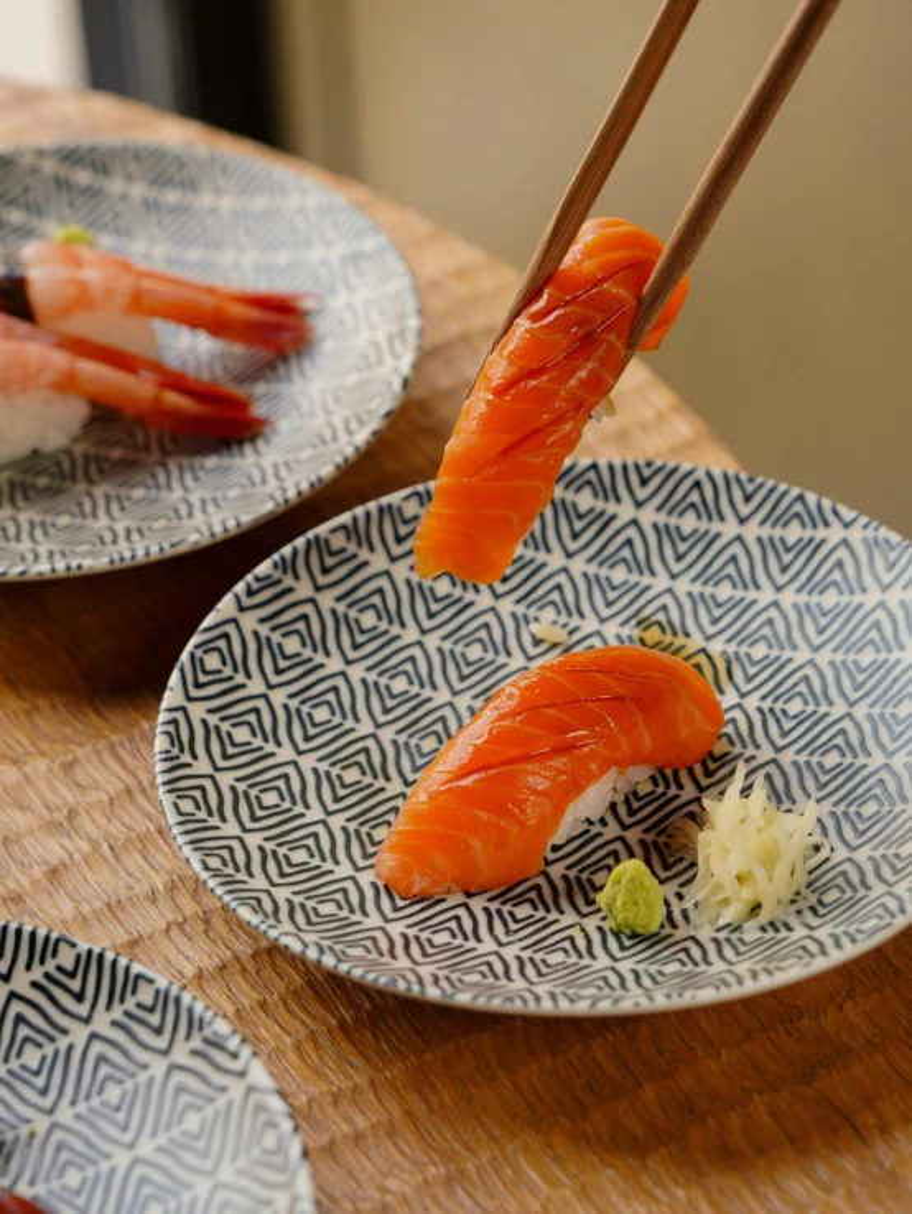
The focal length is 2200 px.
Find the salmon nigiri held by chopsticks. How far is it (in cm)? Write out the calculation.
Location: (537, 400)
Endpoints: (435, 574), (636, 229)
Size in the image = sqrt((636 - 435)**2 + (574 - 229)**2) = 399 px
Real size ~ 8.4 cm
Depth = focal length * real size / size in the image = 2200 * 8.4 / 399 = 46.3 cm
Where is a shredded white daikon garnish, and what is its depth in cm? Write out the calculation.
Location: (753, 859)
Endpoints: (708, 930), (812, 800)
Size in the image = sqrt((812 - 708)**2 + (930 - 800)**2) = 166 px
Real size ~ 3.4 cm
Depth = focal length * real size / size in the image = 2200 * 3.4 / 166 = 45.1 cm
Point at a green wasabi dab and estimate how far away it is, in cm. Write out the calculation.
Location: (632, 900)
Endpoints: (624, 861), (641, 935)
Size in the image = sqrt((641 - 624)**2 + (935 - 861)**2) = 76 px
Real size ~ 1.5 cm
Depth = focal length * real size / size in the image = 2200 * 1.5 / 76 = 43.4 cm
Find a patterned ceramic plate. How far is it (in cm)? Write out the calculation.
Location: (440, 647)
Endpoints: (163, 785), (907, 686)
Size in the image = sqrt((907 - 163)**2 + (785 - 686)**2) = 751 px
Real size ~ 17.1 cm
Depth = focal length * real size / size in the image = 2200 * 17.1 / 751 = 50.1 cm
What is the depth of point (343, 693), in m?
0.513
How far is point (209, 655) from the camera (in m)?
0.501
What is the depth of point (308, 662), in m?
0.516
